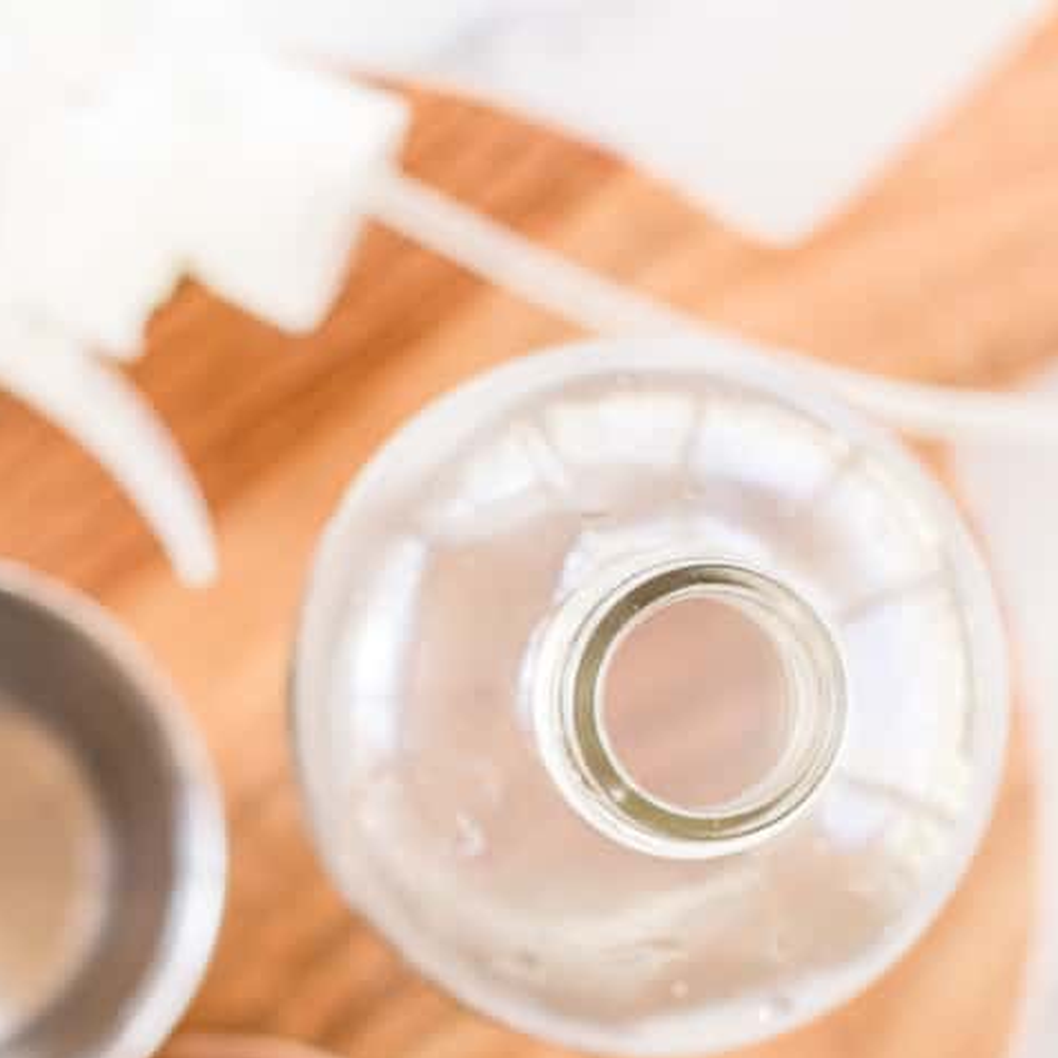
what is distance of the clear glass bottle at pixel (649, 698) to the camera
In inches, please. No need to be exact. 15 inches.
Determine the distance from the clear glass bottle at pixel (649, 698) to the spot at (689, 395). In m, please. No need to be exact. 0.03 metres.
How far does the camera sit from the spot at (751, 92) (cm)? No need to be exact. 48 centimetres.
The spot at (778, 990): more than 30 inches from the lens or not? No.
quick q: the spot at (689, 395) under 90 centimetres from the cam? Yes.
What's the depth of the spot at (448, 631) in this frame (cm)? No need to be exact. 38 centimetres.
